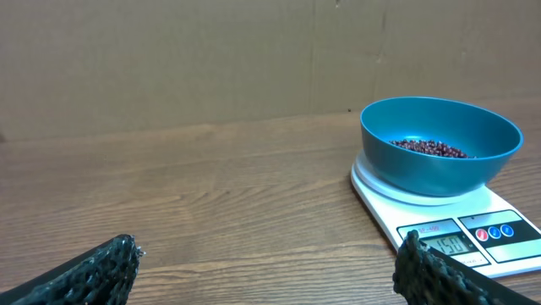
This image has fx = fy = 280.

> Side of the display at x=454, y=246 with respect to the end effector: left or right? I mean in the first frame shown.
Right.
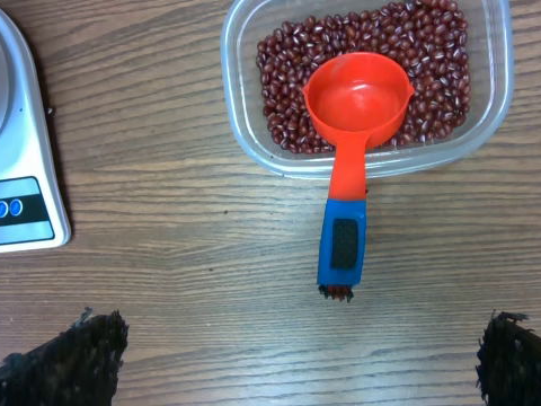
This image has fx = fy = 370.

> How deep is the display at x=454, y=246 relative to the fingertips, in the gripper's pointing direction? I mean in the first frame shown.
~5.3 in.
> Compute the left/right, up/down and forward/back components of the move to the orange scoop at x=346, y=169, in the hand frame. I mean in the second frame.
Right 0.8 in, up 0.1 in and forward 4.7 in.
